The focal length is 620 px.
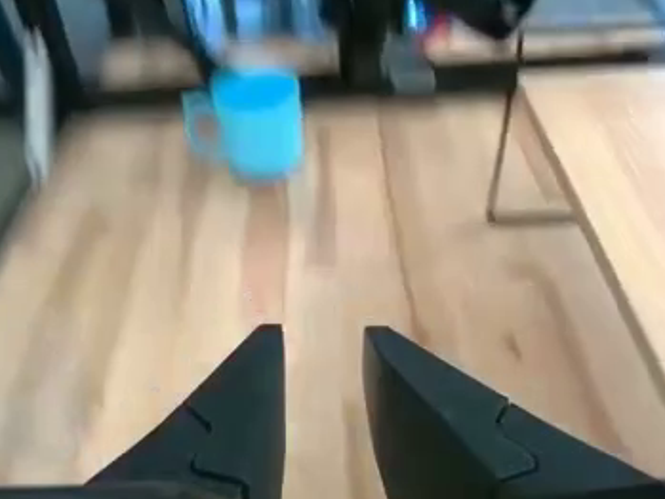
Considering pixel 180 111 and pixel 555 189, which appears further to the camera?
pixel 180 111

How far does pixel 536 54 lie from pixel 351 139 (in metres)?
0.277

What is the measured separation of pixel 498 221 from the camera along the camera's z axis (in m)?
0.583

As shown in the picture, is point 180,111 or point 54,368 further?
point 180,111

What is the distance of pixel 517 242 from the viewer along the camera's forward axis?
1.846ft

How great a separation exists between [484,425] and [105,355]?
0.452 metres

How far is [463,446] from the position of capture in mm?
70

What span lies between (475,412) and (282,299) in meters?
0.445

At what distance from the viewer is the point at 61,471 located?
0.404 m

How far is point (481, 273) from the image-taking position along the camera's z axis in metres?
0.536

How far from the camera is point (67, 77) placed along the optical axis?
71.9cm

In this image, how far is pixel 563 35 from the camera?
2.690ft

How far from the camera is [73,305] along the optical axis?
1.693ft

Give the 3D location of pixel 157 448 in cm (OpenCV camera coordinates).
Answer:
(-1.8, 2.1, 6.3)

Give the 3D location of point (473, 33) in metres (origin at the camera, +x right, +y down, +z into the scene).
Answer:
(0.122, -0.189, 0.552)

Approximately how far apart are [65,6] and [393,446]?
0.741 meters

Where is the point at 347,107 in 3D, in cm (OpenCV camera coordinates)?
(1.7, -16.9, 74.3)

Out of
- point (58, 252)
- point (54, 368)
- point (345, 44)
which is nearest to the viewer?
point (54, 368)

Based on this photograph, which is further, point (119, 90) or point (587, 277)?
point (119, 90)

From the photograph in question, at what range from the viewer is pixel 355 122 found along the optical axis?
0.716 m

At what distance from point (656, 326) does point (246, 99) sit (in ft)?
1.419

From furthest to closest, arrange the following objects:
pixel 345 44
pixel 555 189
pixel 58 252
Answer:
pixel 345 44
pixel 555 189
pixel 58 252

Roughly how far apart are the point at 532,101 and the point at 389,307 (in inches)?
7.41
